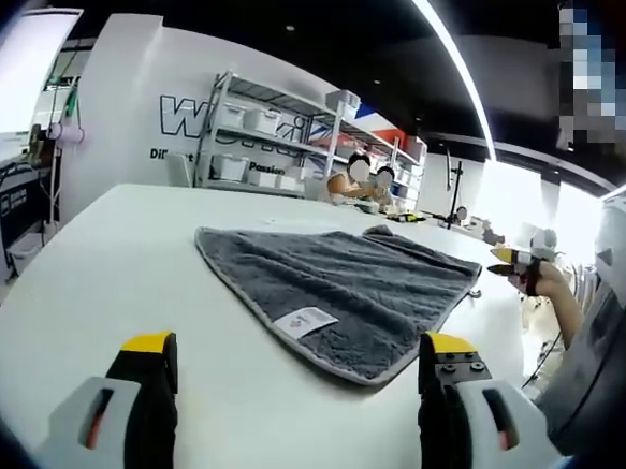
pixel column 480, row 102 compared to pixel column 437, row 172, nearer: pixel column 480, row 102
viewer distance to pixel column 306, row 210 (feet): 3.0
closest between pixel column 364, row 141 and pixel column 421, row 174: pixel column 364, row 141
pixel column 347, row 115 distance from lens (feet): 9.1
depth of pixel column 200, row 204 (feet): 2.0
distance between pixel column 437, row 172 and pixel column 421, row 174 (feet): 2.5
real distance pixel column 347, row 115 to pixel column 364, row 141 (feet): 3.2
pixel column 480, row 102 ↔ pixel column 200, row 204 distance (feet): 12.9
